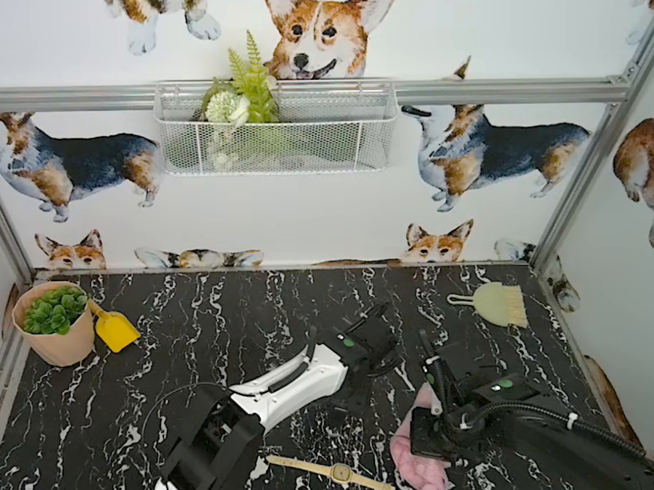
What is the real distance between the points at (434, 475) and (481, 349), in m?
0.38
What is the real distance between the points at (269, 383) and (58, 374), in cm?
58.2
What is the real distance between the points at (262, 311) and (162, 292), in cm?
22.8
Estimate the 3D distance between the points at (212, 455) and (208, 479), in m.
0.03
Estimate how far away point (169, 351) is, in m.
1.10
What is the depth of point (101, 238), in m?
1.21
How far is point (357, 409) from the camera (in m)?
0.91
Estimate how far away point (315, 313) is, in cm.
116.4
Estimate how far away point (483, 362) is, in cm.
108.4
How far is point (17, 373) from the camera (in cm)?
109.2
